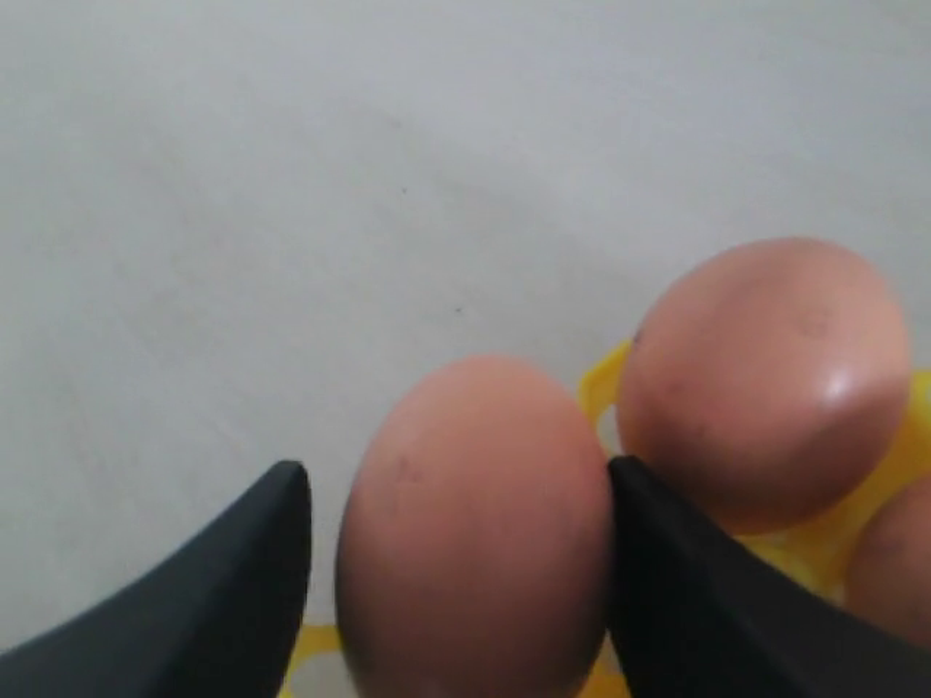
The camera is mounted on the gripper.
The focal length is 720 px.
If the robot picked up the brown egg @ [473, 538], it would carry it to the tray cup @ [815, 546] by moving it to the right in the frame.
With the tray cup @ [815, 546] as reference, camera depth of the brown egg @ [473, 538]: closer.
